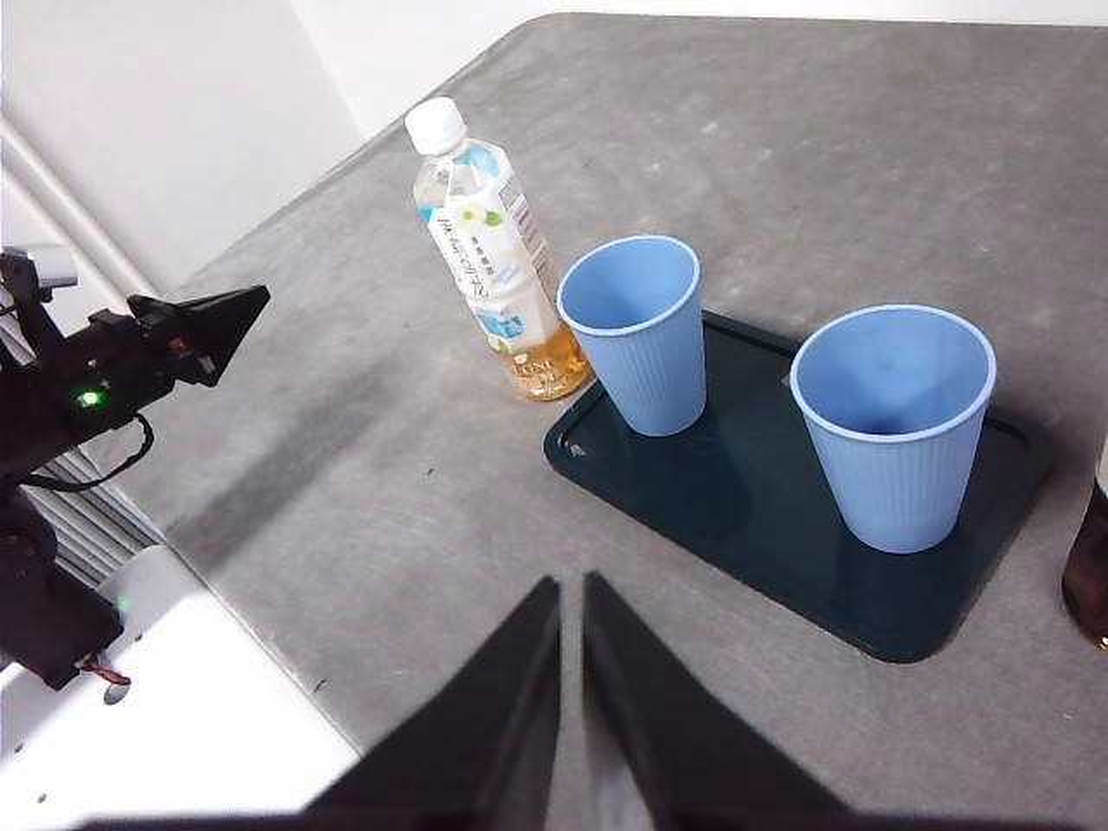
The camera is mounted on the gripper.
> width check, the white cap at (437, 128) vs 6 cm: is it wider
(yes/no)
no
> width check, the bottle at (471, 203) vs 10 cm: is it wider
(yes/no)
no
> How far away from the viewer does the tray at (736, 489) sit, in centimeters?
45.4 cm
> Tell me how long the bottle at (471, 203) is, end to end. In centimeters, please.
21.0 cm
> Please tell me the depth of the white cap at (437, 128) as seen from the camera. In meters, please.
0.425 m
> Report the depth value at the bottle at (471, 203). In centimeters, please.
43.9 cm
